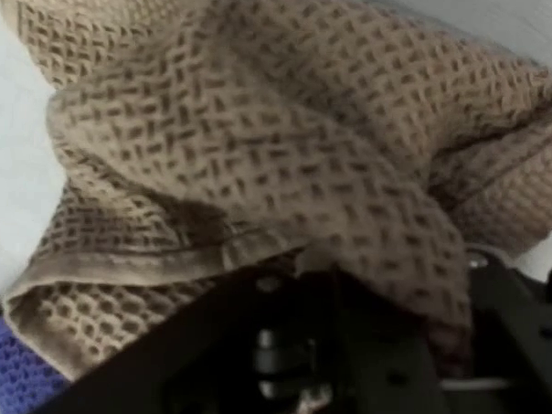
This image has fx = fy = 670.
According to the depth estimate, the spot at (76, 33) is 7 in from the camera.
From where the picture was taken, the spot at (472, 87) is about 6 in away.
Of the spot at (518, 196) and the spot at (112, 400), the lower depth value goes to the spot at (112, 400).
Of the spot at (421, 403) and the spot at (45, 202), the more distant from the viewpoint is the spot at (45, 202).
